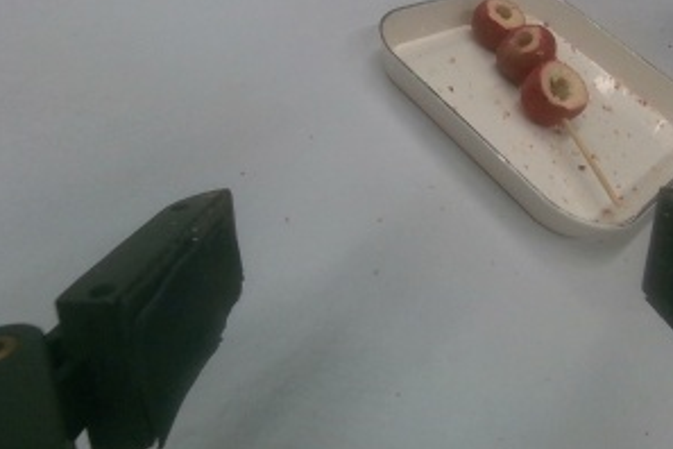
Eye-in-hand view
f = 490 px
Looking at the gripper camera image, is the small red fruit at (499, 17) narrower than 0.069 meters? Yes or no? yes
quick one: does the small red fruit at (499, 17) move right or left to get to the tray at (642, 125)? right
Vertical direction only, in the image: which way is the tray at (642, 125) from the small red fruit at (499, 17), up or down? down
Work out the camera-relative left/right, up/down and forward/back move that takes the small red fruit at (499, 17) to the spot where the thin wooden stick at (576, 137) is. 0.032 meters to the right, 0.068 meters down and 0.027 meters back
